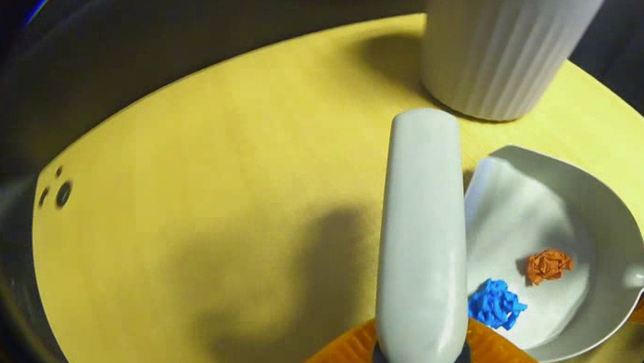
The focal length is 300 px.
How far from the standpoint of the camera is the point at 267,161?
31.5 cm

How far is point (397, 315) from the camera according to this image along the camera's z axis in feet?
0.324

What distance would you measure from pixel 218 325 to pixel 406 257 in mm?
209

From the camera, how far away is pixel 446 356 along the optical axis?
85mm

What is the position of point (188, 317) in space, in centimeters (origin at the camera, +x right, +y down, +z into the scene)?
(-13.9, 13.8, 23.6)

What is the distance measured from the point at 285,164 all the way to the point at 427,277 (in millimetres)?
225

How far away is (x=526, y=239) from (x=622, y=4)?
60.8 centimetres

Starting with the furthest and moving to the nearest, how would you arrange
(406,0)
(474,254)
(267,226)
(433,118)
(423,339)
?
1. (406,0)
2. (267,226)
3. (474,254)
4. (433,118)
5. (423,339)

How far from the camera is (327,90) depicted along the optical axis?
14.10 inches

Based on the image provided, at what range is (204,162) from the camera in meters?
0.335

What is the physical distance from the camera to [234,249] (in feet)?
0.869

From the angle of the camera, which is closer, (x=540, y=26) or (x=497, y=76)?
(x=540, y=26)

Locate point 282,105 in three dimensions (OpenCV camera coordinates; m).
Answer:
(-0.055, -0.106, 0.364)

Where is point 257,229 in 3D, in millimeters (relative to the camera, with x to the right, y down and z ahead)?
(-63, 50, 272)

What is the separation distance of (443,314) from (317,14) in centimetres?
47.4

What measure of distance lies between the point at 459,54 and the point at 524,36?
0.220 ft

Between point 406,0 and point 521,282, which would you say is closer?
point 521,282

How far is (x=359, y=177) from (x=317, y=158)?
0.052 metres

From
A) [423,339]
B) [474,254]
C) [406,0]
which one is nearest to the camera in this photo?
[423,339]

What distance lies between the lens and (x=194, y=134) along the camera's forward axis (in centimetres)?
36.9

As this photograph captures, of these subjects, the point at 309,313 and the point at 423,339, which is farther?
the point at 309,313

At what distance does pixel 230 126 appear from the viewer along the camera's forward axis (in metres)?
0.362

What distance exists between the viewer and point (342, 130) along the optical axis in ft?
1.028
